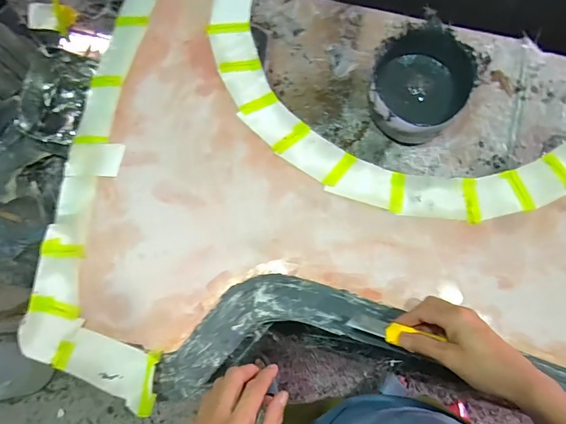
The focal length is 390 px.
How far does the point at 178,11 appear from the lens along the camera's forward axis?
62.3 centimetres

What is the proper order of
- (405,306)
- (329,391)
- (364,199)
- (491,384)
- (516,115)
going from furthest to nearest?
(329,391) → (516,115) → (364,199) → (405,306) → (491,384)

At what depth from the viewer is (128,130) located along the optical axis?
0.566 metres

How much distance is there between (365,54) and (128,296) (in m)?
0.610

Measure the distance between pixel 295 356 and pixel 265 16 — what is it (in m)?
1.001

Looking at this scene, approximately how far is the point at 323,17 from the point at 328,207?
491 mm

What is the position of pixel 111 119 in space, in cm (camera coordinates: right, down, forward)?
(-23.9, -12.7, 57.6)

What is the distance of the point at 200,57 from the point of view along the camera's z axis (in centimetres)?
59.9

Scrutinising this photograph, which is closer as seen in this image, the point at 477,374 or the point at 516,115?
the point at 477,374

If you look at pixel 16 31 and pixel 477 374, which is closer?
pixel 477 374

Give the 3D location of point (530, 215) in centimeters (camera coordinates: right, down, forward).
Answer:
(32.3, 0.5, 48.8)

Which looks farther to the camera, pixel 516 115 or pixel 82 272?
pixel 516 115

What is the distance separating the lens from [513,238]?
0.479 metres

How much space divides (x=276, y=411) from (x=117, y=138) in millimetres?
415

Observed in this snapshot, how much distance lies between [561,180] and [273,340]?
101.6 cm

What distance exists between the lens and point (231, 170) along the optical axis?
0.536 meters

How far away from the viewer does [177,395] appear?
18.27 inches

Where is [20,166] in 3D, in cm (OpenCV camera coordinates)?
(-46.8, -7.8, 73.9)

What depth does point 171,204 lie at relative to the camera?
1.737 ft

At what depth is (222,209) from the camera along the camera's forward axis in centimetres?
52.2

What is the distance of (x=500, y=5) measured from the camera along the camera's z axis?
122.0 cm

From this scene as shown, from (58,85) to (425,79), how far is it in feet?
2.218

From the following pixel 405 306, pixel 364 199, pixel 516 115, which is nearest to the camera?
pixel 405 306
